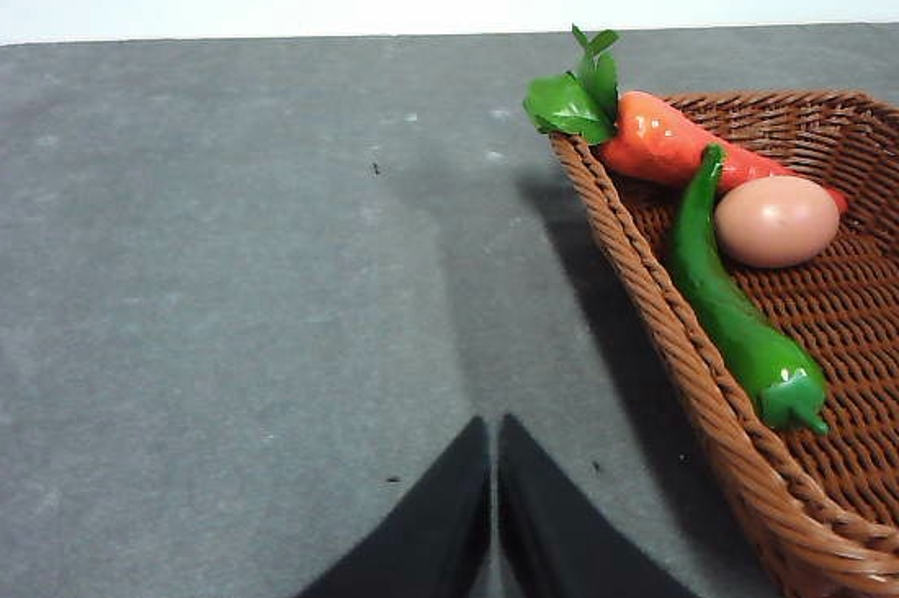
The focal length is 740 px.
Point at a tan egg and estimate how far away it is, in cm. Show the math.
Position in the image: (773, 223)
Opposite edges: (715, 222), (837, 222)
Span in the image = 837 - 715 = 122 px
Actual span: about 5.7 cm
Distance from the camera = focal length * actual span / span in the image = 740 * 5.7 / 122 = 34.6 cm
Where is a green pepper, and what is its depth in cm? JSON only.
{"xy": [778, 374], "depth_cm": 25.2}
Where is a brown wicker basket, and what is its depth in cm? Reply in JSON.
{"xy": [872, 549], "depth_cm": 17.4}
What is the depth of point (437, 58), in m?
0.679
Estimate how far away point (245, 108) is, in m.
0.569
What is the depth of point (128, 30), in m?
0.694
